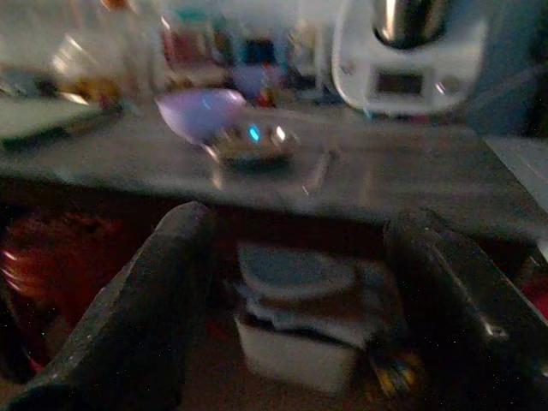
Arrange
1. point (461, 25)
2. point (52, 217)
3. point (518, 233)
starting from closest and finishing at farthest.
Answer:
point (518, 233) → point (461, 25) → point (52, 217)

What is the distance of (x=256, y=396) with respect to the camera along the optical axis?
911 mm

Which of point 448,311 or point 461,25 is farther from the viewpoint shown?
point 461,25

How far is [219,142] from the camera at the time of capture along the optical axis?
513 mm

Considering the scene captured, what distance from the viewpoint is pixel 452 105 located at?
0.63m

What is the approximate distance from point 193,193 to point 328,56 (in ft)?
2.07

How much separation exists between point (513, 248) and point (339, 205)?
0.566ft

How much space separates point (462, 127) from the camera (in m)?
0.61

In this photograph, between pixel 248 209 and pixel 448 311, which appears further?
pixel 248 209

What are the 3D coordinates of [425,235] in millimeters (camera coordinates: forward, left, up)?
(81, -36, -8)

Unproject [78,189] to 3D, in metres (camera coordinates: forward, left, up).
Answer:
(0.478, 0.268, 0.016)

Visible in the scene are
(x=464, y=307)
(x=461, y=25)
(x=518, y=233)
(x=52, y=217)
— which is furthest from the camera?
(x=52, y=217)

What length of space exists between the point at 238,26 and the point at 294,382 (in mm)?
966

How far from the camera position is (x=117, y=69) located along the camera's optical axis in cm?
83.0

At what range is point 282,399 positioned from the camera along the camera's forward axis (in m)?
0.91

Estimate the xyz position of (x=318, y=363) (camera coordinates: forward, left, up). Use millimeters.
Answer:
(848, -112, -398)

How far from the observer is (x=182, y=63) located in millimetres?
853

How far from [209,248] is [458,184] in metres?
0.39

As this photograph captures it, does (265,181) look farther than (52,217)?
No

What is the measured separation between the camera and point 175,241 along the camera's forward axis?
0.08m

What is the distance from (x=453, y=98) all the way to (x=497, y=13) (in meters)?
0.18

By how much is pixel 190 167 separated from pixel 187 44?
20.02 inches

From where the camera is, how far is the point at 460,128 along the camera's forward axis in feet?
1.96
